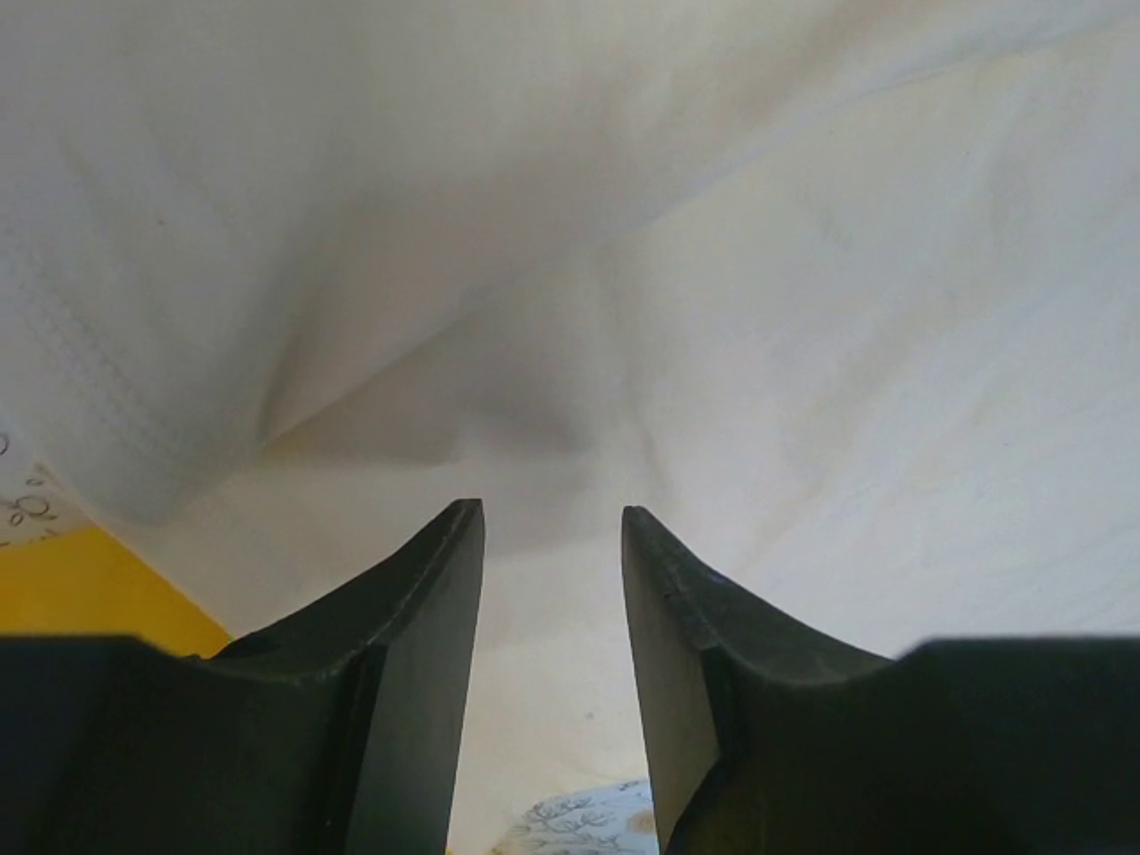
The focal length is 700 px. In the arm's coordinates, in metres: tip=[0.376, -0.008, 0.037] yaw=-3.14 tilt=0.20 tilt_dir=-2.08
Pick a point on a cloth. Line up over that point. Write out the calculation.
Cloth: at (773, 275)
Where the gripper would land: (542, 456)
Gap right in the picture ≈ 0.046 m
Gap up in the picture ≈ 0.046 m
Picture right, in the arm's axes = (cos(yaw), sin(yaw)) = (cos(-3.14), sin(-3.14)) = (-1.000, -0.002)
Picture up, in the arm's axes = (-sin(yaw), cos(yaw)) = (0.002, -1.000)
Move = gap right × picture right + gap up × picture up = 0.046 × (-1.000, -0.002) + 0.046 × (0.002, -1.000) = (-0.046, -0.046) m
Goal = tip + move = (0.376, -0.008) + (-0.046, -0.046) = (0.330, -0.054) m
Length of the move = √((-0.046)² + (-0.046)²) = 0.065 m
Already lined up (within 0.02 m)? 0.065 ≥ 0.02, so no
